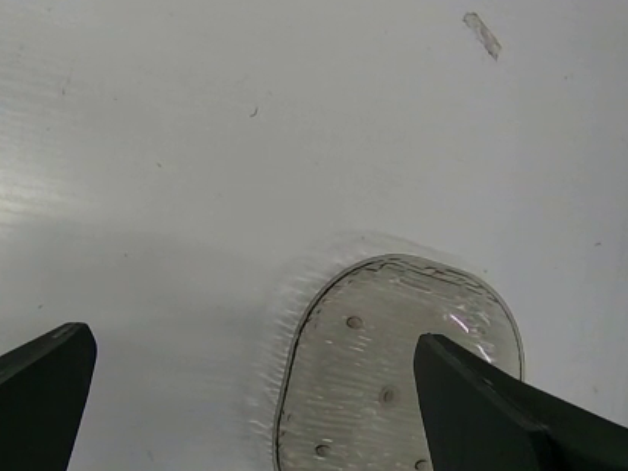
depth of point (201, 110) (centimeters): 26.7
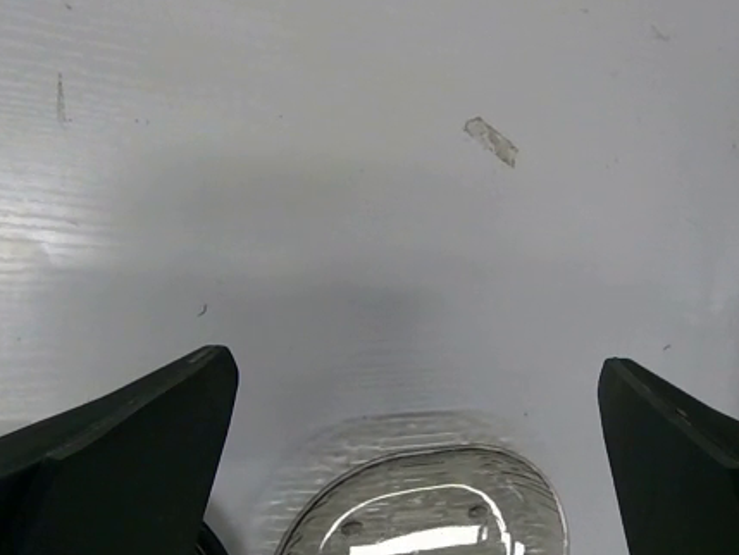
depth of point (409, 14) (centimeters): 28.9
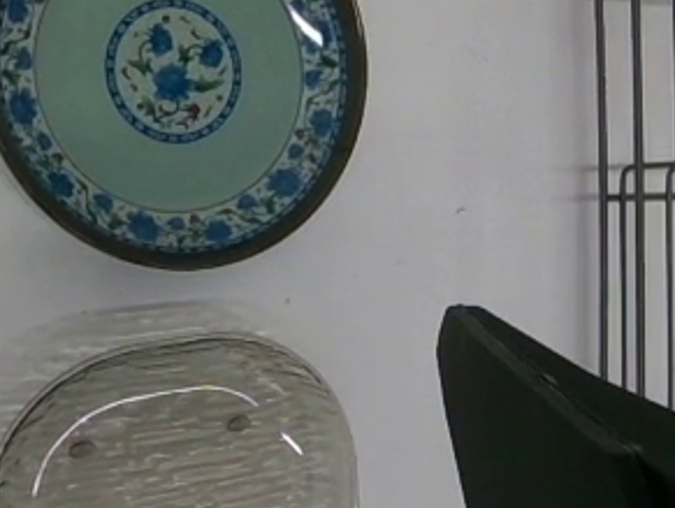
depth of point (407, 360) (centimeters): 39.3
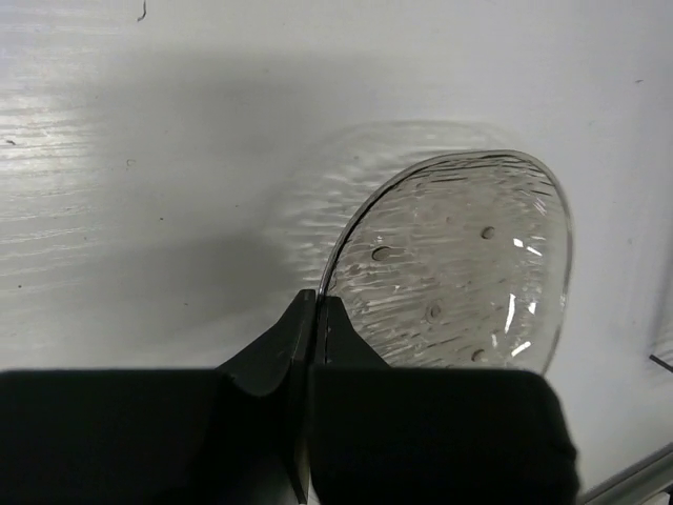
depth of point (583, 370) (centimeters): 26.4
